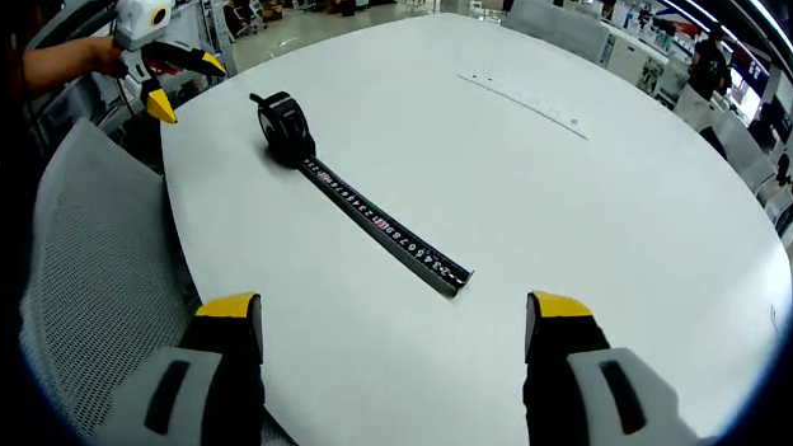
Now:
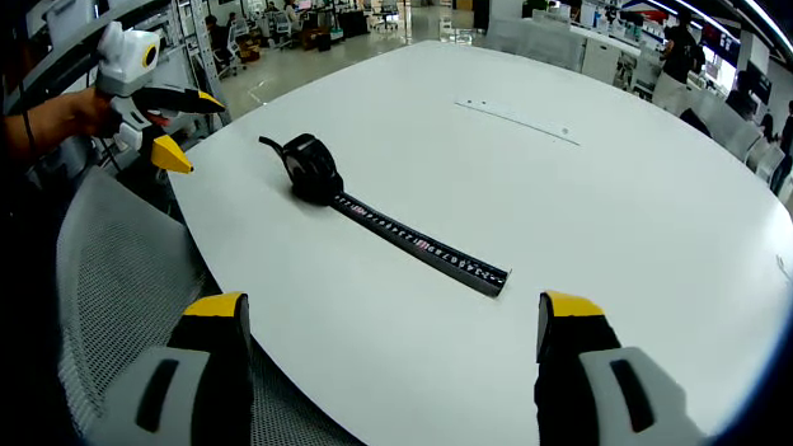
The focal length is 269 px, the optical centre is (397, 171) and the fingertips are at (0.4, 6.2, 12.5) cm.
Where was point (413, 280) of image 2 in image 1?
[366, 262]
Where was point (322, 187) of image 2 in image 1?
[292, 148]
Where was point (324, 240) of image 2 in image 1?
[285, 205]
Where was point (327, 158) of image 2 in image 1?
[297, 118]
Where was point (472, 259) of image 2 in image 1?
[432, 250]
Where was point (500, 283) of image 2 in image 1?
[458, 283]
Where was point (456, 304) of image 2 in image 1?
[405, 297]
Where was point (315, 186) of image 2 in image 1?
[285, 146]
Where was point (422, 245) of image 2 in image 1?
[381, 225]
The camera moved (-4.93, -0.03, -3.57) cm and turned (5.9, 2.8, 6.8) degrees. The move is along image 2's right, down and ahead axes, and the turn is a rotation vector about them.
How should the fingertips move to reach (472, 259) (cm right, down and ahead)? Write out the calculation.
Match in image 1: (432, 250)
Lens distortion: too large to triangulate
Depth by eye ≈ 27.5 cm
Right of the camera ≈ 8.2 cm
Down from the camera ≈ 9.7 cm
From the fingertips = (right, down, depth) - fingertips = (8.2, 9.7, 27.5) - (0.4, 6.2, 12.5) = (7.8, 3.5, 15.0) cm
Would the fingertips close on that exact spot? no
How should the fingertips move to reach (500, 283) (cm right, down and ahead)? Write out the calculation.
Match in image 1: (458, 283)
Lens distortion: too large to triangulate
Depth by eye ≈ 24.7 cm
Right of the camera ≈ 10.7 cm
Down from the camera ≈ 11.7 cm
From the fingertips = (right, down, depth) - fingertips = (10.7, 11.7, 24.7) - (0.4, 6.2, 12.5) = (10.3, 5.5, 12.2) cm
Would the fingertips close on that exact spot? no
